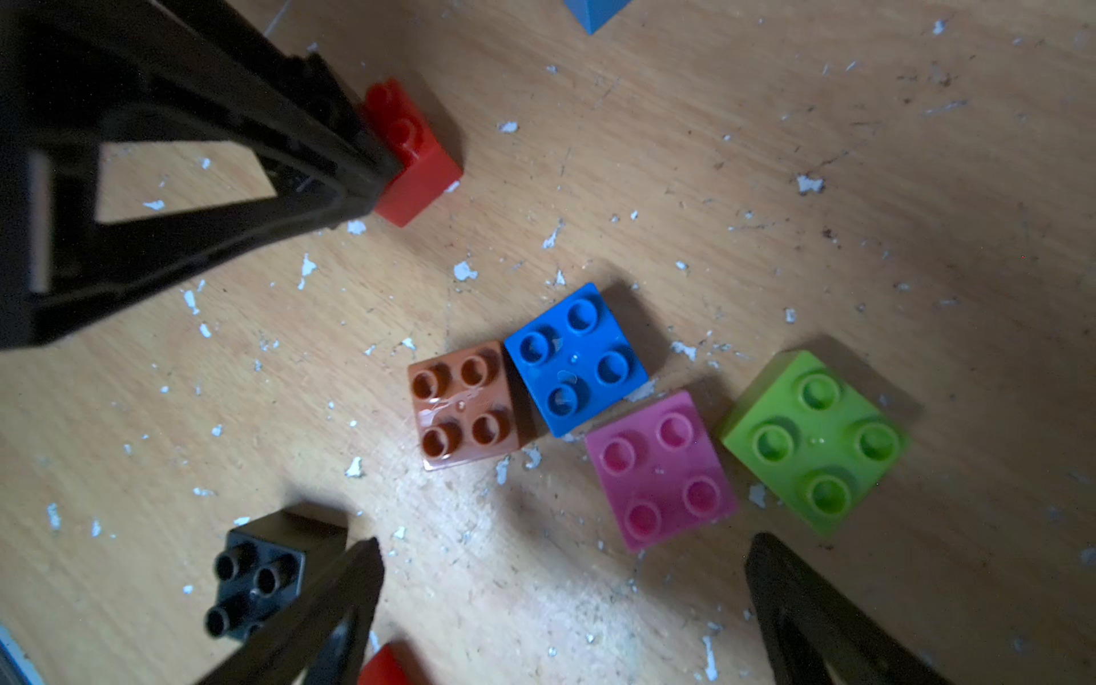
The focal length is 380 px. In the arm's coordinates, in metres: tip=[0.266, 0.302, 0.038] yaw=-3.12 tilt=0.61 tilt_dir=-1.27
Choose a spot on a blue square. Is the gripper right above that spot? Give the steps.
Blue square: pixel (575, 359)
Where the gripper would land: (574, 518)
Gap right in the image ≈ 0.003 m
Gap up in the image ≈ 0.047 m
Image right, in the arm's axes = (cos(yaw), sin(yaw)) = (cos(-3.12), sin(-3.12)) = (-1.000, -0.022)
Image up, in the arm's axes = (-sin(yaw), cos(yaw)) = (0.022, -1.000)
Move = gap right × image right + gap up × image up = 0.003 × (-1.000, -0.022) + 0.047 × (0.022, -1.000) = (-0.002, -0.047) m
Target = tip + move = (0.266, 0.302) + (-0.002, -0.047) = (0.264, 0.255) m
Length of the move = √((-0.002)² + (-0.047)²) = 0.047 m
Lined up (within 0.02 m)? 0.047 ≥ 0.02, so no
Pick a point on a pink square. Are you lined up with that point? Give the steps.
Pink square: pixel (658, 468)
Where the gripper would land: (574, 518)
Gap right in the image ≈ 0.025 m
Gap up in the image ≈ 0.019 m
Image right, in the arm's axes = (cos(yaw), sin(yaw)) = (cos(-3.12), sin(-3.12)) = (-1.000, -0.022)
Image up, in the arm's axes = (-sin(yaw), cos(yaw)) = (0.022, -1.000)
Move = gap right × image right + gap up × image up = 0.025 × (-1.000, -0.022) + 0.019 × (0.022, -1.000) = (-0.025, -0.020) m
Target = tip + move = (0.266, 0.302) + (-0.025, -0.020) = (0.241, 0.282) m
Length of the move = √((-0.025)² + (-0.020)²) = 0.032 m
Lined up (within 0.02 m)? 0.032 ≥ 0.02, so no
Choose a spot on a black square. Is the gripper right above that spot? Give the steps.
Black square: pixel (254, 579)
Where the gripper would land: (574, 518)
Gap right in the image ≈ -0.097 m
Gap up in the image ≈ -0.017 m
Image right, in the arm's axes = (cos(yaw), sin(yaw)) = (cos(-3.12), sin(-3.12)) = (-1.000, -0.022)
Image up, in the arm's axes = (-sin(yaw), cos(yaw)) = (0.022, -1.000)
Move = gap right × image right + gap up × image up = -0.097 × (-1.000, -0.022) + (-0.017) × (0.022, -1.000) = (0.097, 0.019) m
Target = tip + move = (0.266, 0.302) + (0.097, 0.019) = (0.363, 0.321) m
Length of the move = √(0.097² + 0.019²) = 0.099 m
Lined up (within 0.02 m)? 0.099 ≥ 0.02, so no
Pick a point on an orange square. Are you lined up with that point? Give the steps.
Orange square: pixel (462, 406)
Where the gripper would land: (574, 518)
Gap right in the image ≈ -0.031 m
Gap up in the image ≈ 0.034 m
Image right, in the arm's axes = (cos(yaw), sin(yaw)) = (cos(-3.12), sin(-3.12)) = (-1.000, -0.022)
Image up, in the arm's axes = (-sin(yaw), cos(yaw)) = (0.022, -1.000)
Move = gap right × image right + gap up × image up = -0.031 × (-1.000, -0.022) + 0.034 × (0.022, -1.000) = (0.032, -0.033) m
Target = tip + move = (0.266, 0.302) + (0.032, -0.033) = (0.298, 0.269) m
Length of the move = √(0.032² + (-0.033)²) = 0.046 m
Lined up (within 0.02 m)? 0.046 ≥ 0.02, so no
